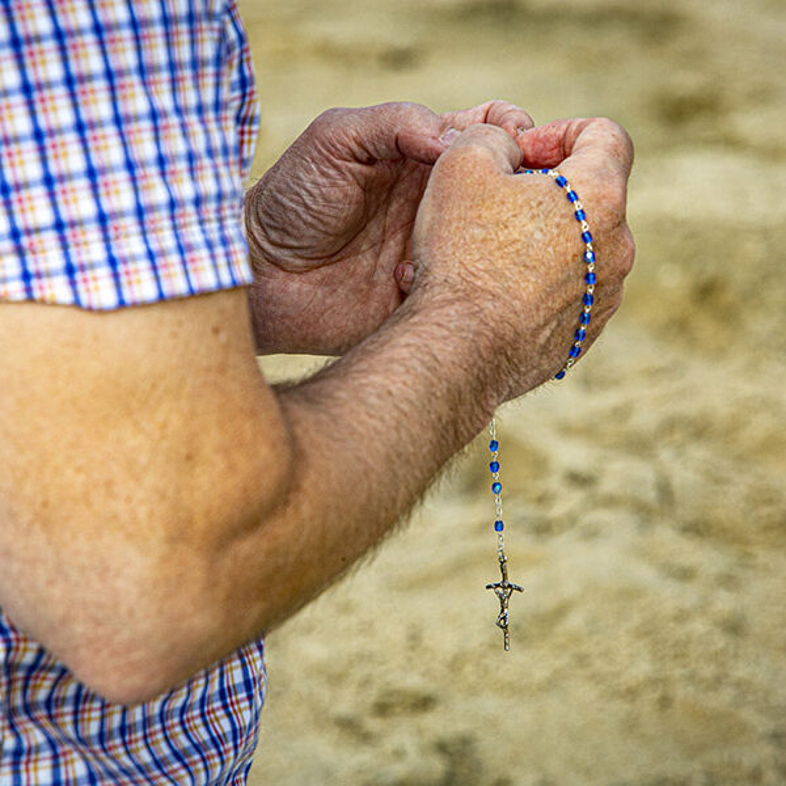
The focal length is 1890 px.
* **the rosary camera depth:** 76.2 centimetres
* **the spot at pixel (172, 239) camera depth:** 59.6 centimetres
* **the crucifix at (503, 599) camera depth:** 83.6 centimetres
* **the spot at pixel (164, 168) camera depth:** 59.5 centimetres
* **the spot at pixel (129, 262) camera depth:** 58.8 centimetres
